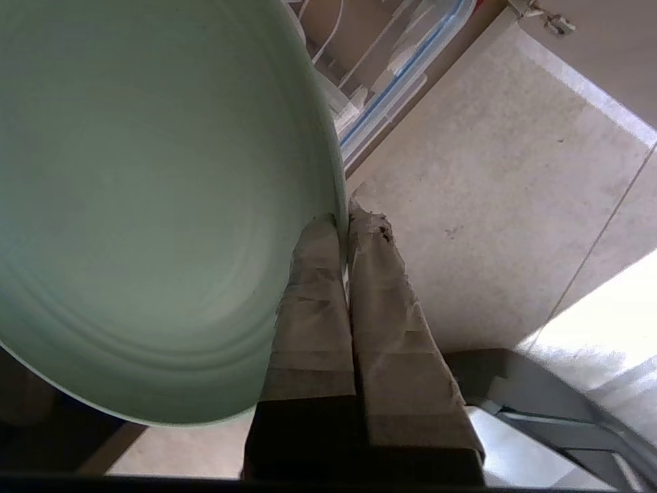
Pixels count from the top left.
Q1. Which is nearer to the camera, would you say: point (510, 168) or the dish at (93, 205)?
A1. The closer one is the dish at (93, 205).

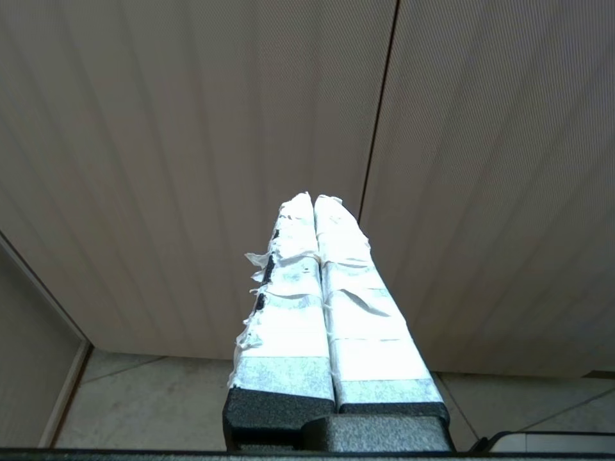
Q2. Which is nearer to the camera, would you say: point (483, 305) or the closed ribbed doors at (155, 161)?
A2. The closer one is the closed ribbed doors at (155, 161).

